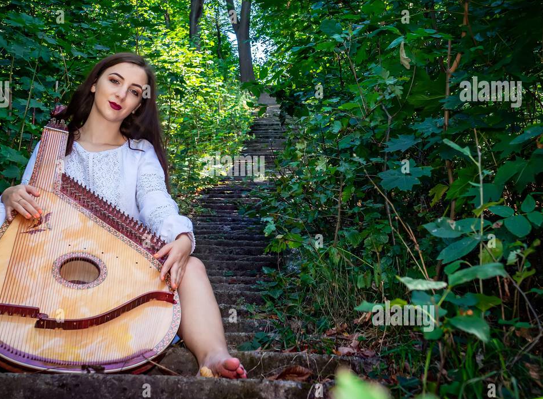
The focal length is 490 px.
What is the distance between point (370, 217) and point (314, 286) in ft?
1.84

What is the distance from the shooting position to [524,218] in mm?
1533

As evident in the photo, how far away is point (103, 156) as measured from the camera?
267 cm

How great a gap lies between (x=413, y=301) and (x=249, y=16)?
18.5 m

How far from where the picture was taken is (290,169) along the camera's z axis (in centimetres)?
442

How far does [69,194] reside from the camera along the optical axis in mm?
2168

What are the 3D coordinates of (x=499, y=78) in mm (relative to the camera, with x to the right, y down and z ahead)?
(906, -484, 2043)

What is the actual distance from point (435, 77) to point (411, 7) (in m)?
0.38

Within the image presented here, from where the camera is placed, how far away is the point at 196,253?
4.94 metres

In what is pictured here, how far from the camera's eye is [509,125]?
7.46 ft

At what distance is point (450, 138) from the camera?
220 centimetres

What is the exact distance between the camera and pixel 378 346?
208 cm

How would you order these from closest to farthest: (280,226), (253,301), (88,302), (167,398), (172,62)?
(167,398)
(88,302)
(253,301)
(280,226)
(172,62)

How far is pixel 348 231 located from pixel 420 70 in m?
1.01

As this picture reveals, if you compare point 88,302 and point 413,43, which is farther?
point 413,43

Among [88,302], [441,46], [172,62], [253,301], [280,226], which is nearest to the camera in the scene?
[88,302]

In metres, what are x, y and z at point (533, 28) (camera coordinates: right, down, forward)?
(0.94, -0.62, 1.85)

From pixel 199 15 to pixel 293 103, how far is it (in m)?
8.85

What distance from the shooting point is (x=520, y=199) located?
2259mm

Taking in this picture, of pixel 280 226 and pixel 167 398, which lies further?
pixel 280 226

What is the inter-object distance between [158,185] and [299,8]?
1.93m

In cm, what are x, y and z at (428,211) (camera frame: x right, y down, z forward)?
(86, 6, 280)
